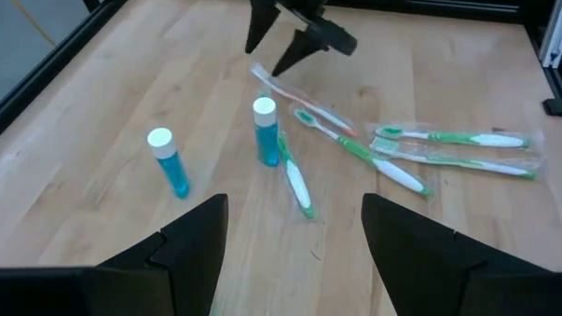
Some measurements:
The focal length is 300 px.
[request] Given the gripper's current pointing direction, how far ahead of the fingertips is the tiny blue tube at [161, 142] in centimeters? Round it.
[reply] 16 cm
[request] How far is the toothbrush at [385, 166] displaced sideways from the gripper fingers in centimeters? Round it.
[reply] 13 cm right
[request] For the tiny blue tube at [161, 142], what's the left/right correction for the gripper in centimeters? Round it.
[reply] 11 cm left
[request] Please tell me the depth of the toothbrush at [385, 166] as seen from the camera. Give it in centimeters. Round it.
[reply] 35 cm
